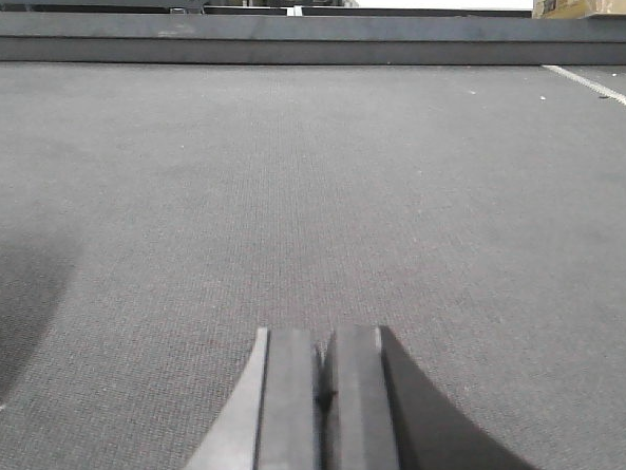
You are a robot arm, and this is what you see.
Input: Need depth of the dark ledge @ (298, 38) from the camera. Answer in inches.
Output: 37 inches
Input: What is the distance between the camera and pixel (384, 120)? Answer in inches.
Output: 26 inches
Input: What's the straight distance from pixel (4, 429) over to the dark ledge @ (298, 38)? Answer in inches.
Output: 33 inches
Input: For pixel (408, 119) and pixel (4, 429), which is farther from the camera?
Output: Pixel (408, 119)
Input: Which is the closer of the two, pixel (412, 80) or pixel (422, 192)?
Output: Pixel (422, 192)
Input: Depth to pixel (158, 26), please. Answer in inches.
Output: 36 inches
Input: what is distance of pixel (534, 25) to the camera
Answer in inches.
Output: 38 inches
